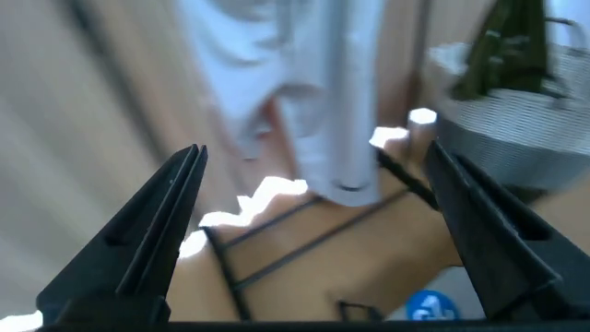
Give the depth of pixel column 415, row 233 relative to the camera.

1.006 m.

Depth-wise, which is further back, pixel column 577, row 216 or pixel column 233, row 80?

Pixel column 577, row 216.

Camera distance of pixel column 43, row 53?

0.645 m.

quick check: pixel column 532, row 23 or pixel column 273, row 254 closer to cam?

Pixel column 532, row 23.

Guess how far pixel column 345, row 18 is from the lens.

0.501 m.

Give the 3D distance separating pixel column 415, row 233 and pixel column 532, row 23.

0.658 m.

